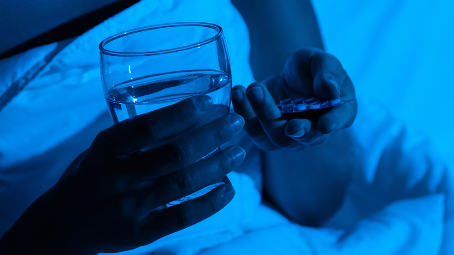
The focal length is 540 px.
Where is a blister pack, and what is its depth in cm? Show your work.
Location: (307, 104)
Endpoints: (277, 106), (350, 100)
Apparent span = √((350 - 277)² + (106 - 100)²) = 73 px
True span ≈ 5.5 cm
Depth = focal length · true span / apparent span = 540 · 5.5 / 73 = 40.7 cm
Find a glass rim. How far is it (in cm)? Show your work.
Location: (159, 26)
Endpoints: (100, 46), (222, 31)
Apparent span = √((222 - 100)² + (46 - 31)²) = 123 px
True span ≈ 8.0 cm
Depth = focal length · true span / apparent span = 540 · 8.0 / 123 = 35.1 cm
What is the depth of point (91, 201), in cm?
34.6
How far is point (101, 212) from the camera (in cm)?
34.4
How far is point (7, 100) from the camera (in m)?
0.468
